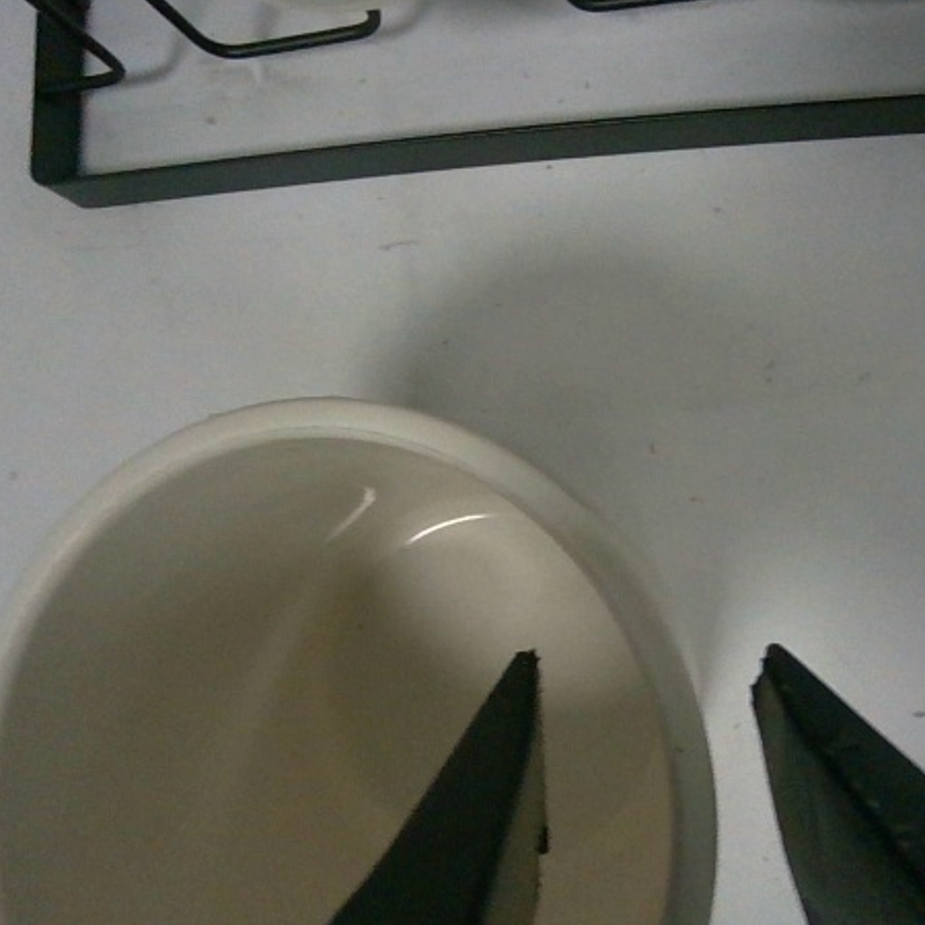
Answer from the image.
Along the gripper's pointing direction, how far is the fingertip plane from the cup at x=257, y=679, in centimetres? 4 cm.
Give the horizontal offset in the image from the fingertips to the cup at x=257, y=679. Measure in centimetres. 6 cm left.
